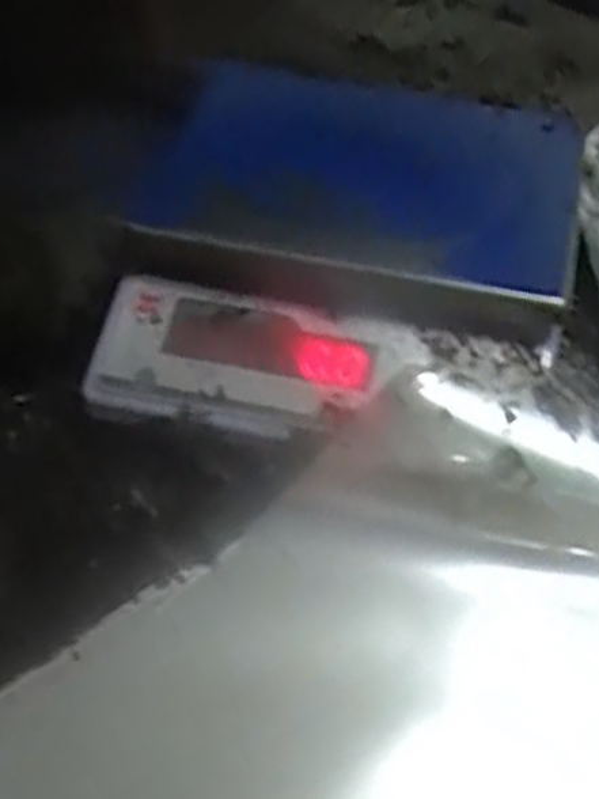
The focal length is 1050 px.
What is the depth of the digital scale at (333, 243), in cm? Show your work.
Edges: (118, 252), (575, 249)
Real size ≈ 31.0 cm
Size in the image = √((575 - 118)² + (252 - 249)²) = 457 px
Depth = focal length × real size / size in the image = 1050 × 31.0 / 457 = 71.2 cm
